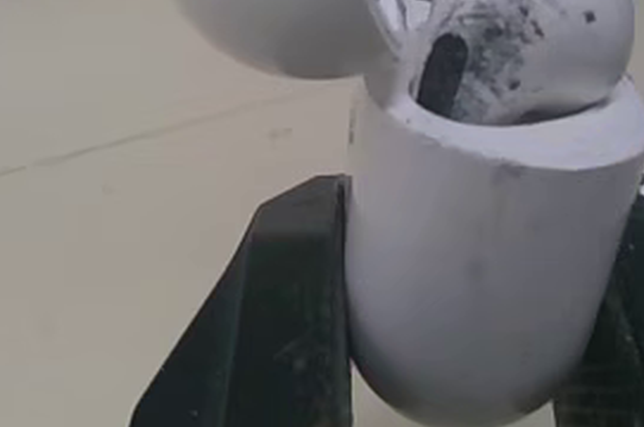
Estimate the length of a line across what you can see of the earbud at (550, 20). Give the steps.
True size ≈ 1.4 cm
Edge pixels: (428, 20), (633, 20)
Size in the image = 633 - 428 = 205 px
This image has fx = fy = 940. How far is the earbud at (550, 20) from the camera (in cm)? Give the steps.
Distance from the camera = focal length × true size / size in the image = 940 × 1.4 / 205 = 6.4 cm
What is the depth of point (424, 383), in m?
0.070
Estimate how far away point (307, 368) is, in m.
0.062
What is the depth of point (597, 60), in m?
0.064
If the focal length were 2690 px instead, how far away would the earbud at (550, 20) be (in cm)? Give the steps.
Distance from the camera = focal length × true size / size in the image = 2690 × 1.4 / 205 = 18.4 cm
